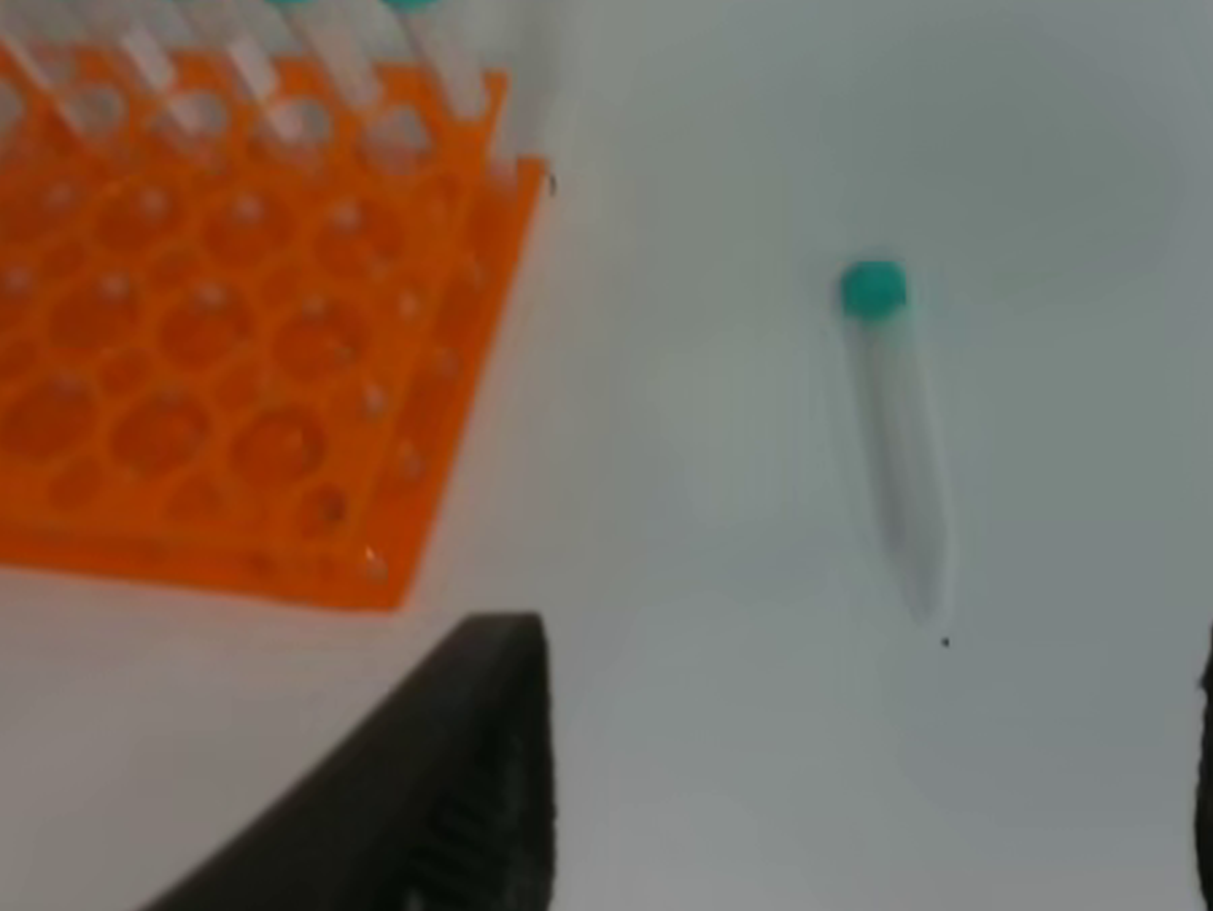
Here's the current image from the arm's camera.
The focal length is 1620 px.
**Report the depth value at the test tube.**
Roughly 0.495 metres.

**Can you estimate how wide the test tube actually is?**
Roughly 0.022 metres.

